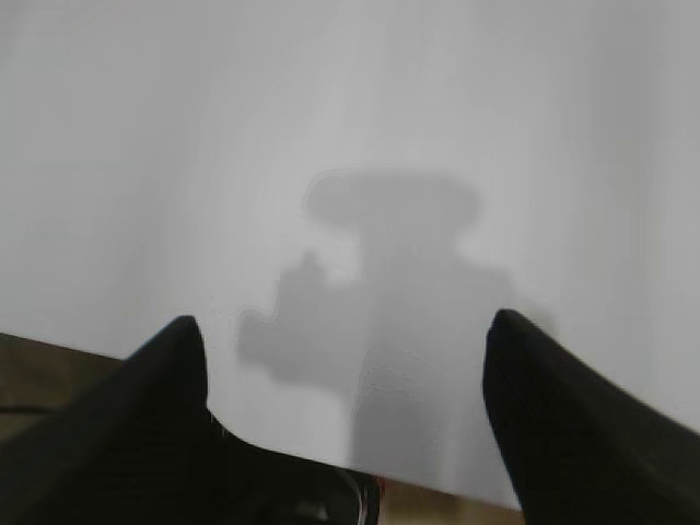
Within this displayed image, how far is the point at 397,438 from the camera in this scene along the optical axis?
0.229m

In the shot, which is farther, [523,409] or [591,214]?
[591,214]

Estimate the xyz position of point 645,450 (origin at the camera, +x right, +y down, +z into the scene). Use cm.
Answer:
(3.8, 2.7, 6.9)

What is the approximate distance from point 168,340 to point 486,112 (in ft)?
0.583

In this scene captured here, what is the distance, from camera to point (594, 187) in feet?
0.750

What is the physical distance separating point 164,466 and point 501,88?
0.202m

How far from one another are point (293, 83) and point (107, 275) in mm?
122

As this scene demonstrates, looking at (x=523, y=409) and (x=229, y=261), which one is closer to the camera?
(x=523, y=409)

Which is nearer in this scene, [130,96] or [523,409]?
[523,409]

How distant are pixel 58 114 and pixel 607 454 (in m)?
0.266

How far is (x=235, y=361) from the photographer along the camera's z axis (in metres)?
0.238

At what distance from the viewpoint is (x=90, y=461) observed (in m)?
0.070

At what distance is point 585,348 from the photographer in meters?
0.225

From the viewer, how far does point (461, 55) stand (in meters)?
0.237

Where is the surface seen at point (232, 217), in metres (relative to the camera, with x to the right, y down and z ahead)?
(-0.054, -0.012, 0.243)

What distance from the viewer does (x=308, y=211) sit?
24.0 cm

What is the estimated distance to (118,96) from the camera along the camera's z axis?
0.252m

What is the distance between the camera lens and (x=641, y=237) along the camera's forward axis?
0.225m

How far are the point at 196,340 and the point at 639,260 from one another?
188 mm

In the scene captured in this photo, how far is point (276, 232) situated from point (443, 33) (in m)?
0.115

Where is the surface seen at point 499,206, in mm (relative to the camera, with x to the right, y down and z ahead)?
(63, -16, 232)
